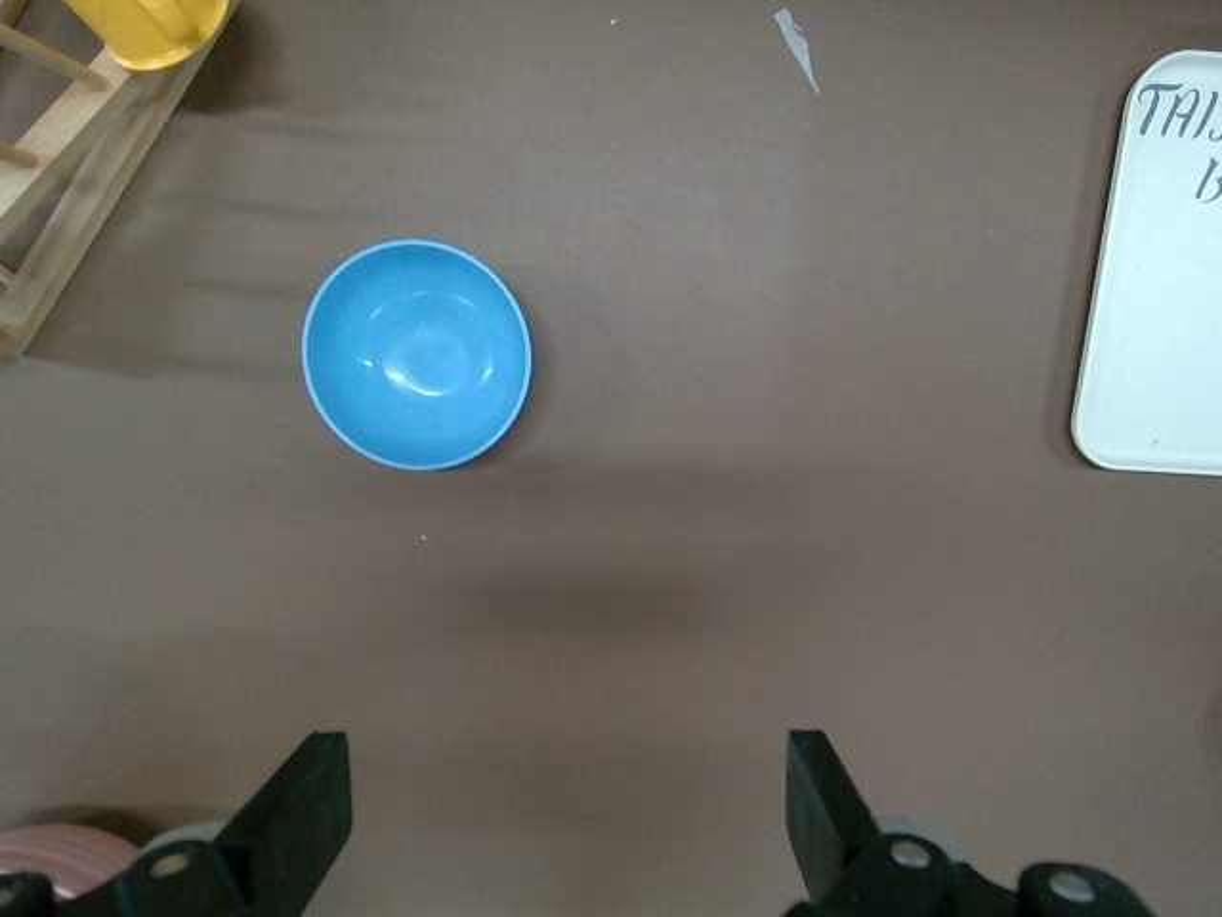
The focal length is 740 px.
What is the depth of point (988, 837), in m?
0.561
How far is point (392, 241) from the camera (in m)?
0.427
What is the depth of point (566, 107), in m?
0.462
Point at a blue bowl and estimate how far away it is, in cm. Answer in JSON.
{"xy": [413, 339], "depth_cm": 47.2}
